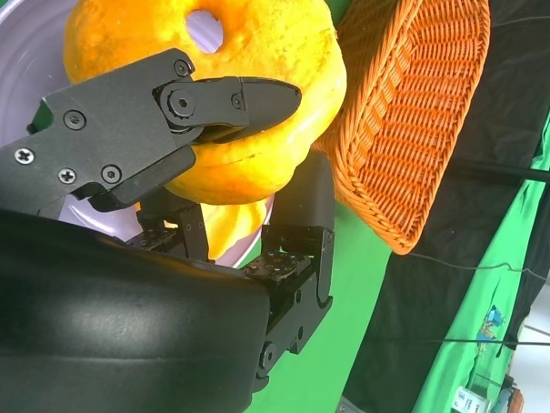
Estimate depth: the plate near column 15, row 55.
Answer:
I'd estimate 6.4 in.
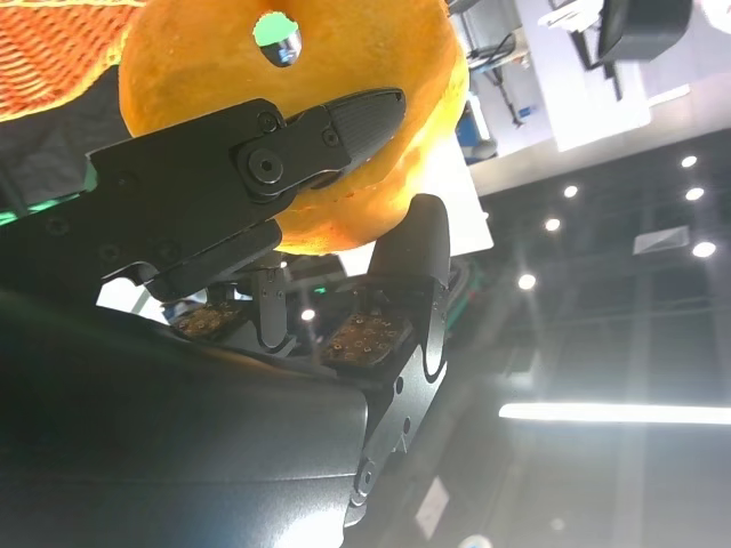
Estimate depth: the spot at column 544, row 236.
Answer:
I'd estimate 186.7 in.
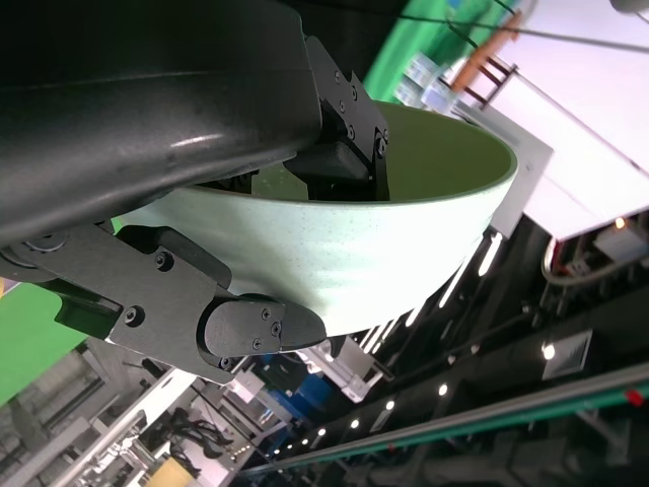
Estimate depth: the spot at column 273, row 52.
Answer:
I'd estimate 3.2 in.
